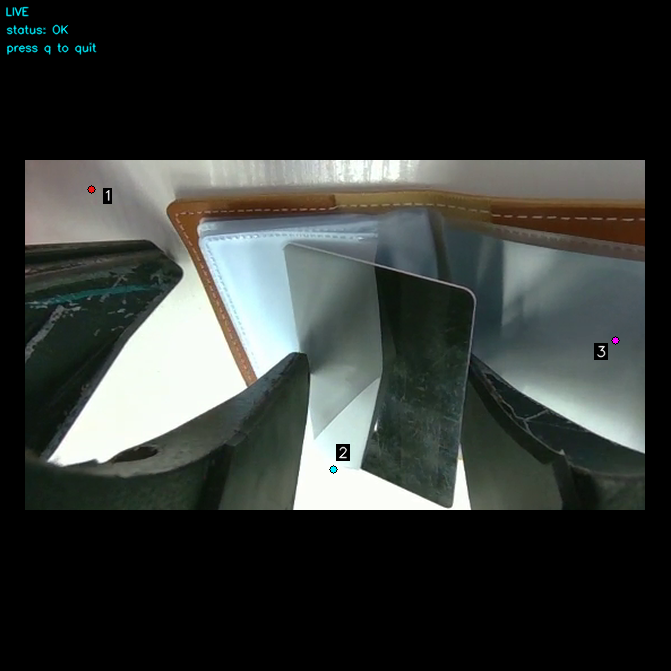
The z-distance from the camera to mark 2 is 22 centimetres.
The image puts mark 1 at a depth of 17 centimetres.
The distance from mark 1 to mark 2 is 15 centimetres.
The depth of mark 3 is 12 centimetres.
